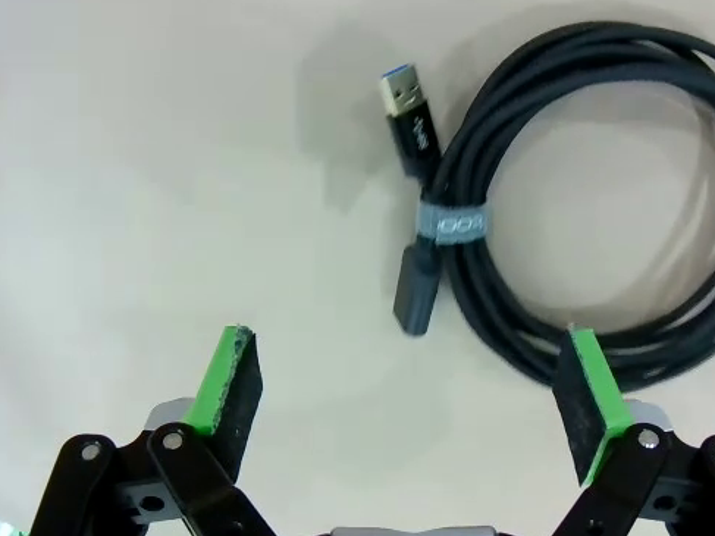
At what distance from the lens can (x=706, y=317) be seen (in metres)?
0.17

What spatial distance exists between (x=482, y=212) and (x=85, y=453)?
0.13 m

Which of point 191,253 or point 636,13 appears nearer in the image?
point 636,13

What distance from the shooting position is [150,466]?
0.322 feet

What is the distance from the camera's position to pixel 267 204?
0.636 ft

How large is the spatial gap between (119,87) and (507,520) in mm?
281

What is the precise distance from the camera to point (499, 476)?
0.801 ft

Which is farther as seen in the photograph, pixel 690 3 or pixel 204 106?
pixel 204 106

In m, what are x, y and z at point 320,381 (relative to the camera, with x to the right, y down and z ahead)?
(-0.016, 0.050, 0.231)

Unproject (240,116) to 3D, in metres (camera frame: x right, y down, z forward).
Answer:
(-0.042, -0.053, 0.179)

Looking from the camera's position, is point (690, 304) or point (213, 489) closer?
point (213, 489)

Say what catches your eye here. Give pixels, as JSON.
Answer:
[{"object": "loose cable", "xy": [618, 240]}]

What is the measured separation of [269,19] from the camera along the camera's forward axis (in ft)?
0.53

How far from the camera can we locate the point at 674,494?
0.09 meters

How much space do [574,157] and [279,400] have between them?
0.17m

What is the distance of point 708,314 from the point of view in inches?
6.84

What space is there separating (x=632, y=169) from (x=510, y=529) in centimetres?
20.8

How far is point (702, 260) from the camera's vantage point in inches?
6.85
